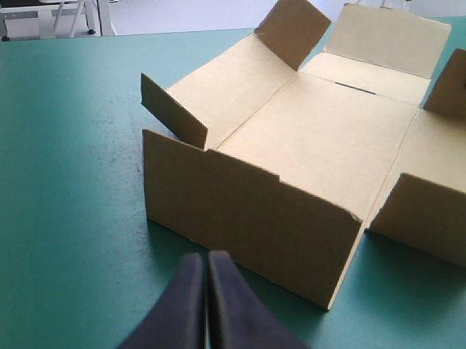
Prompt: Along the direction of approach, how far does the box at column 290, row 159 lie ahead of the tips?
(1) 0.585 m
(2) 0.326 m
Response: 2

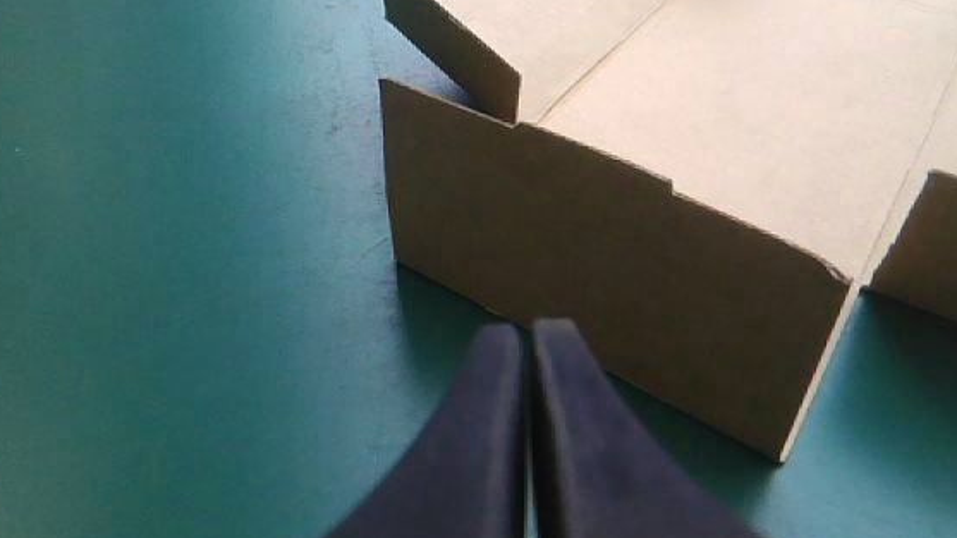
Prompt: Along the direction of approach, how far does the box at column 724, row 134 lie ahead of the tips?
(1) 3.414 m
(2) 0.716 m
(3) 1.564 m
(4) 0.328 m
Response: 4

